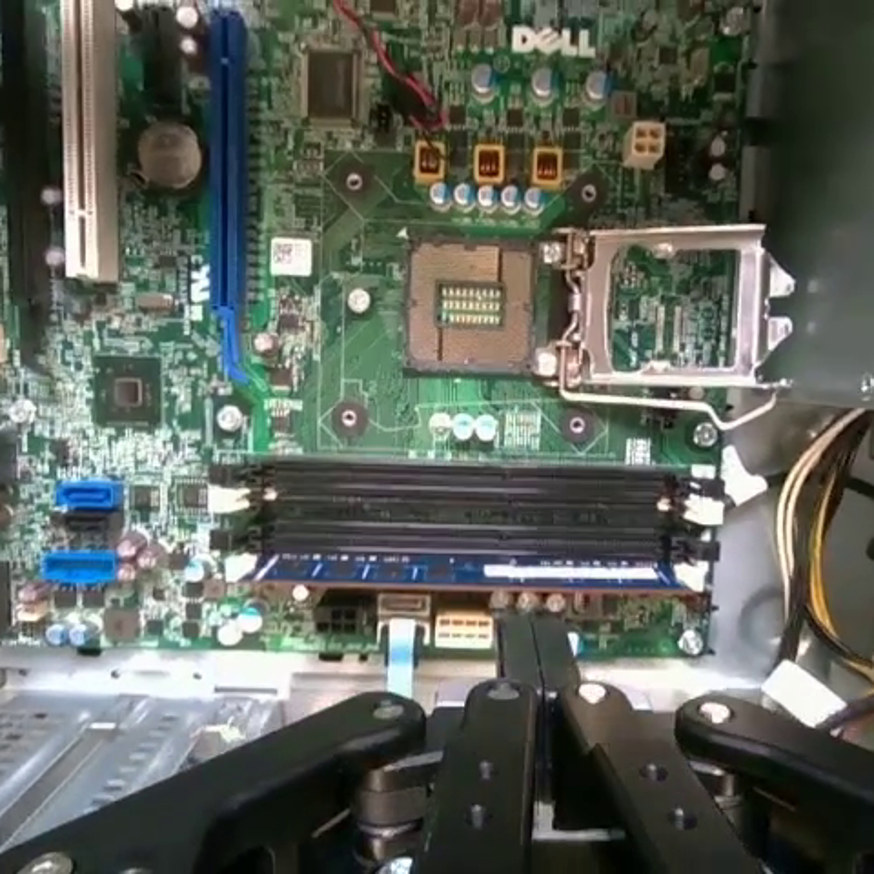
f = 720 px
Teleop here, how wide is the CPU socket located at [476, 306] so I can set the jaws?
A. 15 centimetres B. 10 centimetres C. 4 centimetres D. 6 centimetres
C. 4 centimetres

I want to know how far the ram located at [470, 570] is from the green motherboard located at [335, 365].
A. 8 centimetres B. 4 centimetres
A. 8 centimetres

What distance is the ram located at [470, 570] from the camera at?
A. 42 centimetres B. 79 centimetres C. 12 centimetres D. 22 centimetres
D. 22 centimetres

